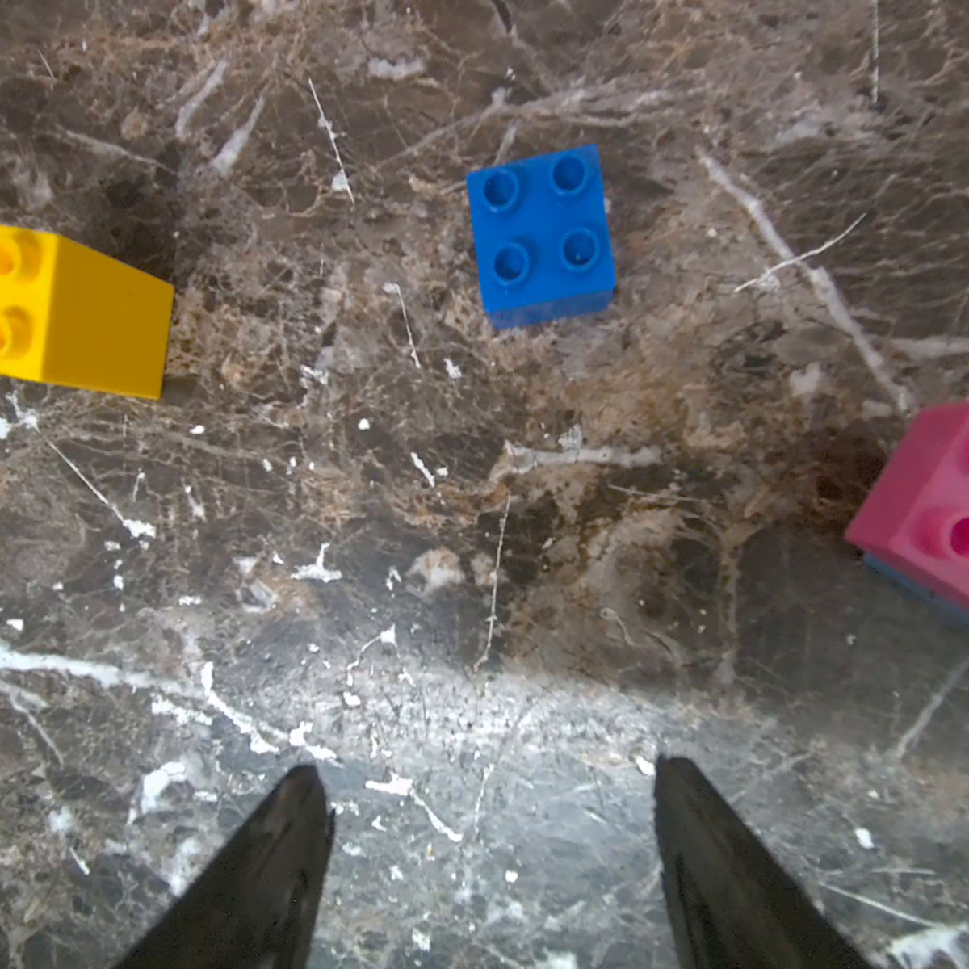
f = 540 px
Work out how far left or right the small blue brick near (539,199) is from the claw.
Around 0.4 inches to the right.
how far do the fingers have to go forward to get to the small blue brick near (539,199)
Around 3.1 inches forward.
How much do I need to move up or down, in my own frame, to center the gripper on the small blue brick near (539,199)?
That's 3.4 inches up, gripper frame.
